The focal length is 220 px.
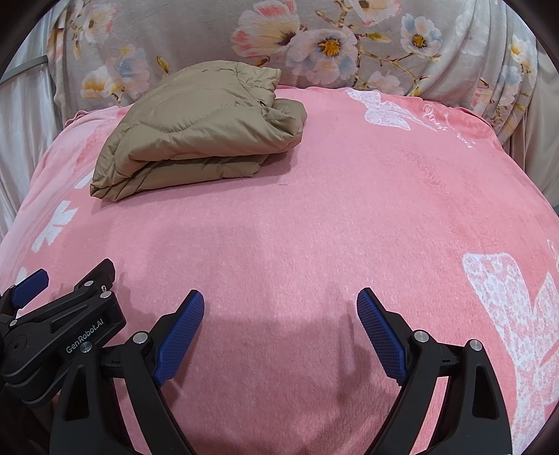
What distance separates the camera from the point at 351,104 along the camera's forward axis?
0.447 metres

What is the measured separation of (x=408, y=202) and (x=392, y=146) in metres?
0.152

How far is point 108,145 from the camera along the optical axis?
18.4 cm

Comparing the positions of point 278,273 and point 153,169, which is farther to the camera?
point 153,169

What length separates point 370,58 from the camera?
44.3 cm

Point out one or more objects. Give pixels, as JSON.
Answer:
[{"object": "grey floral fabric", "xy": [314, 42]}]

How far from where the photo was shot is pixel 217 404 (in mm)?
87

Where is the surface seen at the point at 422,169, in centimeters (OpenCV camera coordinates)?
(19.8, -9.1, 24.5)

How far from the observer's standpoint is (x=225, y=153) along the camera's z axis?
0.635ft

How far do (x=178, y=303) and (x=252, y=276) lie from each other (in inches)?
2.23

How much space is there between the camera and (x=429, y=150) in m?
0.295

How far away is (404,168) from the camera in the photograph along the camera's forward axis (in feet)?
0.808

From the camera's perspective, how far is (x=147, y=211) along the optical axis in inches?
8.01

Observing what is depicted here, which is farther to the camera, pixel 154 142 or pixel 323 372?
pixel 154 142

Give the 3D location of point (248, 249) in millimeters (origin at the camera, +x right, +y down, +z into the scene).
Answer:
(-25, 11, 164)

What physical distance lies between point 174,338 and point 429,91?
0.848 m

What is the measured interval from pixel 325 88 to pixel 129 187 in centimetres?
58.5

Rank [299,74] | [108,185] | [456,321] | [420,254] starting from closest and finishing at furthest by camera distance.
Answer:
1. [456,321]
2. [420,254]
3. [108,185]
4. [299,74]
